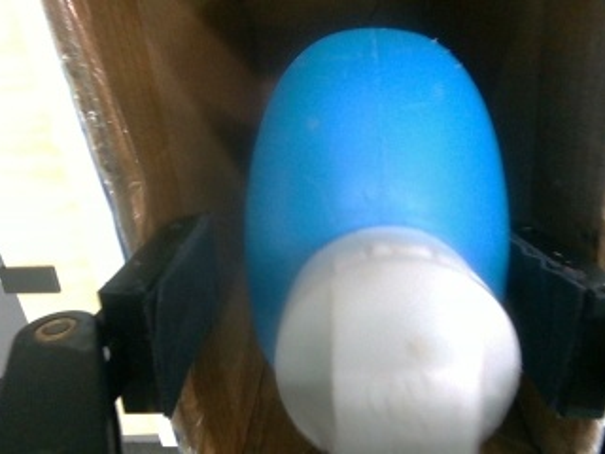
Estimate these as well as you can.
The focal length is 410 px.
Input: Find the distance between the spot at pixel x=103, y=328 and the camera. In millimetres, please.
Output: 66 mm
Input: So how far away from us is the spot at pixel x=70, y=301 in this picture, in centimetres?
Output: 30.6 cm
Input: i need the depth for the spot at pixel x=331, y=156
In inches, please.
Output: 2.5 in
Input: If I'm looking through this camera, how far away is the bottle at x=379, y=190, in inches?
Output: 2.4 in
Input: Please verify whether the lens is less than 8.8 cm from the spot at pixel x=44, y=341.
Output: yes
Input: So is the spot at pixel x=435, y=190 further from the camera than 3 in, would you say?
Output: no
